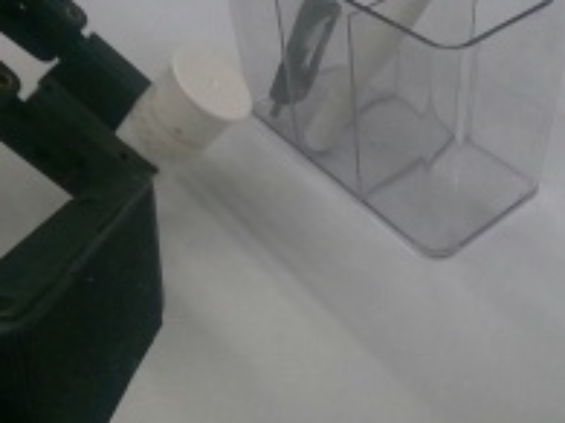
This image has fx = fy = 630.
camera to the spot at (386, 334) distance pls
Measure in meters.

Maybe 0.202 m.

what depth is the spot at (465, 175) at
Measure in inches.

Maybe 7.8 in.

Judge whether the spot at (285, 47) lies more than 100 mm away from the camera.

Yes

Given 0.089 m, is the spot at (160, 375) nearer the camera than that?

No

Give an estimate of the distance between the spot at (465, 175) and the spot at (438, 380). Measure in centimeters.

approx 6.4 cm

